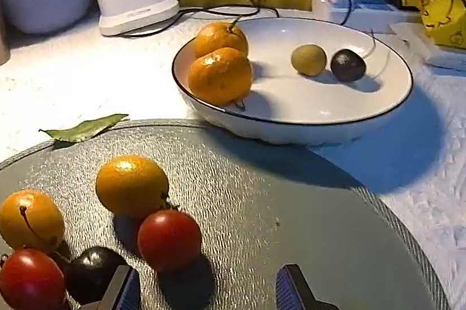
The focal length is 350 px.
Q: Estimate the camera's range to the yellow bag. I need it in centimetres. Just the number.
A: 23.8
Q: width of the red tomato in centimetres? Just the number.
A: 2.7
Q: Distance of the red tomato from the lens in centimetres? Just the number.
A: 14.1
